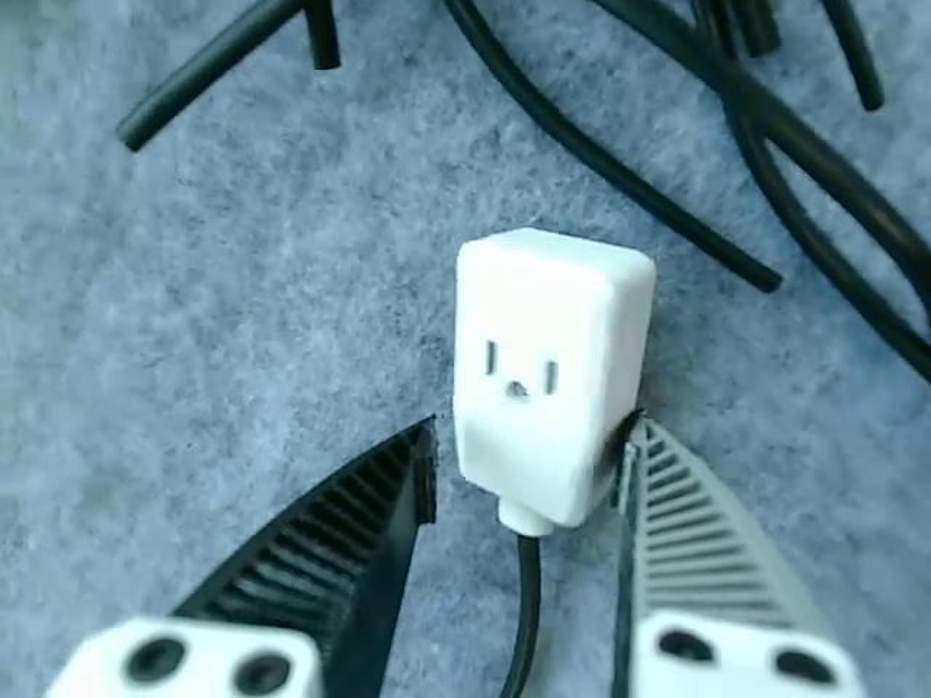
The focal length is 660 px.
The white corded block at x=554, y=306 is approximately 3.3 centimeters in width.
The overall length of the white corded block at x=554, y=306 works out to 5.9 centimeters.
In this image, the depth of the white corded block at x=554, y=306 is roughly 10.5 centimeters.
